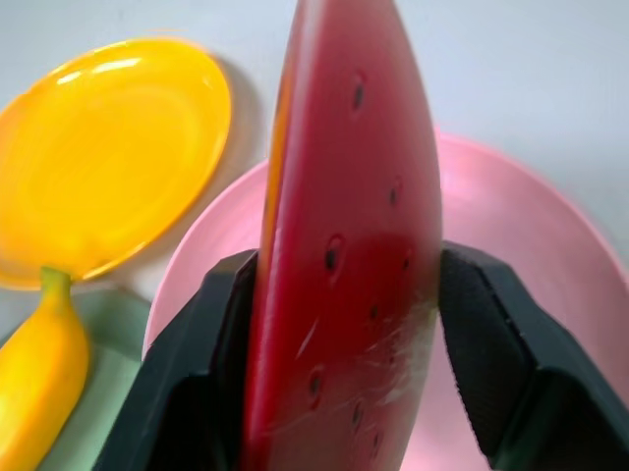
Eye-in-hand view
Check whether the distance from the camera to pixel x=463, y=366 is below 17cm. yep
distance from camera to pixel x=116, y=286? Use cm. about 22.2cm
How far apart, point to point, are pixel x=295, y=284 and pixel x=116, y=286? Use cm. about 19.6cm
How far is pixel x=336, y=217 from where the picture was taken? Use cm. about 6.5cm
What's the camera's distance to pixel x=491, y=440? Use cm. about 7.0cm
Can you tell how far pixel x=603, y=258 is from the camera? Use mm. about 154mm
